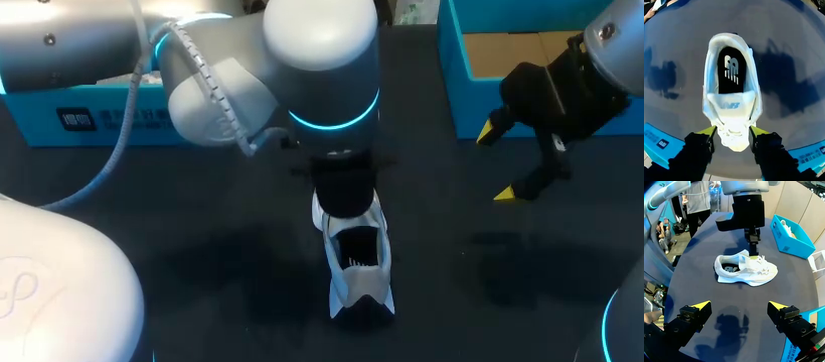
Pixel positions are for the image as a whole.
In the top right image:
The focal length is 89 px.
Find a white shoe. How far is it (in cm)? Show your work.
Position in the image: (733, 111)
Endpoints: (702, 92), (760, 92)
Apparent span = 760 − 702 = 58 px
Real span ≈ 9.1 cm
Distance from the camera = focal length × real span ÷ apparent span = 89 × 9.1 ÷ 58 = 14.0 cm
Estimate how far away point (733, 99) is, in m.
0.130
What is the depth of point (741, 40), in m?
0.104
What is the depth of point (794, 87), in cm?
21.0
